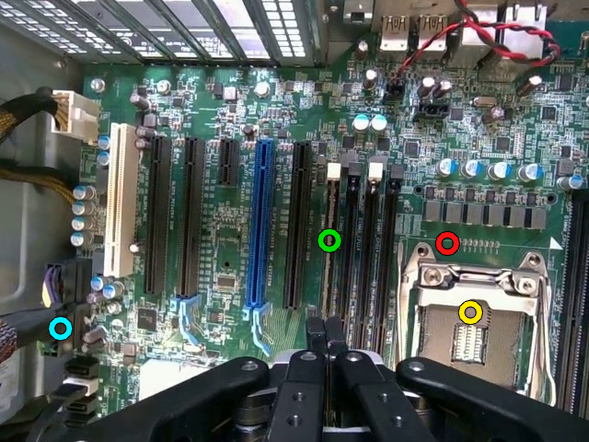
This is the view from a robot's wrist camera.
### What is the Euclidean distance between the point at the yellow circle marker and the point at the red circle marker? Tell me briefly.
Just about 1.5 in.

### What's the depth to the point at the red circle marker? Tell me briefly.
Maybe 7.5 in.

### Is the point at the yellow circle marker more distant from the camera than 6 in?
Yes

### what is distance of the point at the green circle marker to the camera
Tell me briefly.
7.7 in or so.

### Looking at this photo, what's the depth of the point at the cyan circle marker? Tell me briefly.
Approximately 6.7 in.

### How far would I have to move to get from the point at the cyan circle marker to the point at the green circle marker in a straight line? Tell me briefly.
~5.5 in

